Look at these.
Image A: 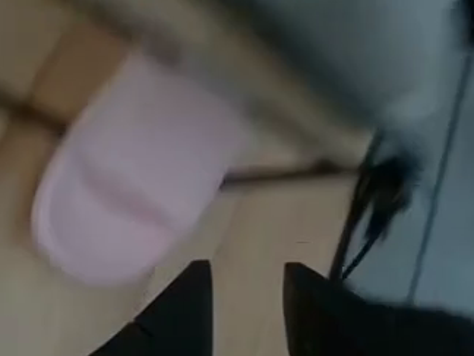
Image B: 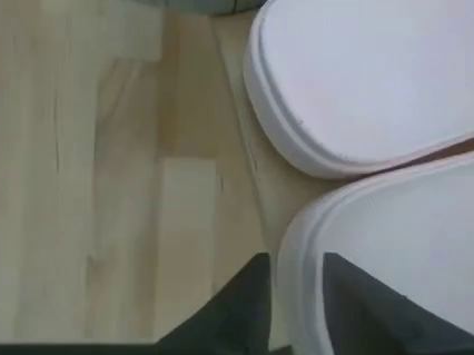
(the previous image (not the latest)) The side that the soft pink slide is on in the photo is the left.
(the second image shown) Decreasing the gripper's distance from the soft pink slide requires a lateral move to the right.
